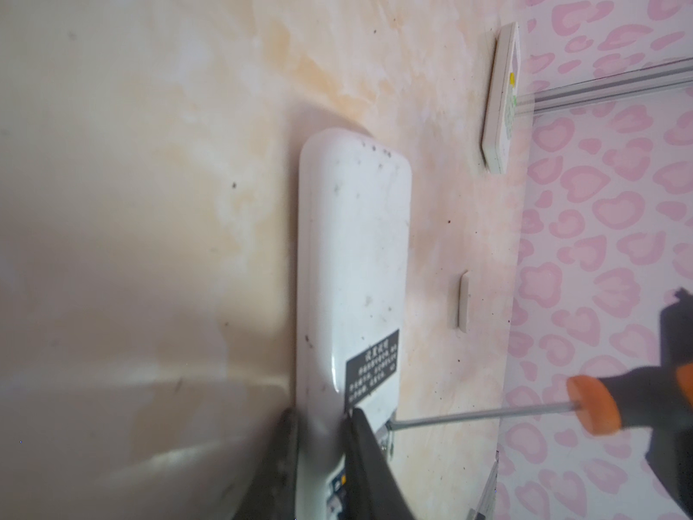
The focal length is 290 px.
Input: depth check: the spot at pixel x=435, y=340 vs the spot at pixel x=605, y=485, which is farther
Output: The spot at pixel x=605, y=485
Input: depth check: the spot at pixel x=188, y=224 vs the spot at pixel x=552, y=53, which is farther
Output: The spot at pixel x=552, y=53
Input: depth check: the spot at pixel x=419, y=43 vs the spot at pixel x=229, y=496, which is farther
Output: The spot at pixel x=419, y=43
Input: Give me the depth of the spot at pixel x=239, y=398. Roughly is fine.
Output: 8 centimetres
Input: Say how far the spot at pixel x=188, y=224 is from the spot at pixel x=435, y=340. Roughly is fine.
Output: 20 centimetres
